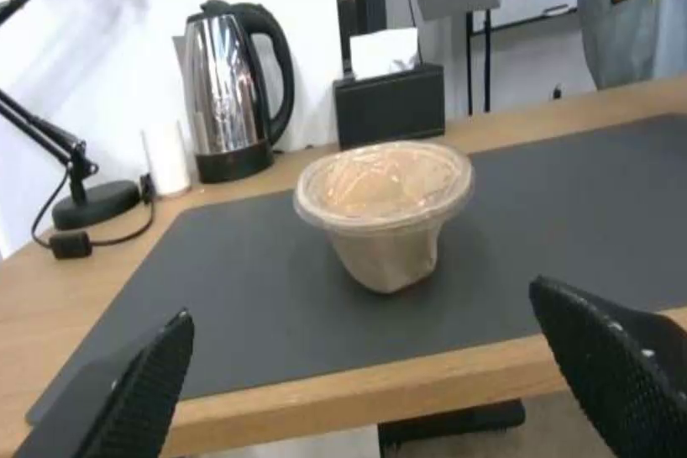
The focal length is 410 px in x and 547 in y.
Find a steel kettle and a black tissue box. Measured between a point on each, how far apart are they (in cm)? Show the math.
Steel kettle: pixel (233, 128), depth: about 72.1 cm
Black tissue box: pixel (399, 106), depth: about 73.5 cm
Difference across the image: about 29.7 cm
Depth difference = 73.5 - 72.1 = 1.4 cm
Total distance = sqrt(difference across the image^2 + depth difference^2) = sqrt(29.7^2 + 1.4^2) = 29.7 cm
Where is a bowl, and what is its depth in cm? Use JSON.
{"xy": [385, 179], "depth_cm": 41.9}
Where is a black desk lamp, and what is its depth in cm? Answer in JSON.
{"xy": [88, 207], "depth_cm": 67.2}
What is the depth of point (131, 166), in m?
0.893
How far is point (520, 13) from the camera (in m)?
2.442
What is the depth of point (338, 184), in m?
0.418
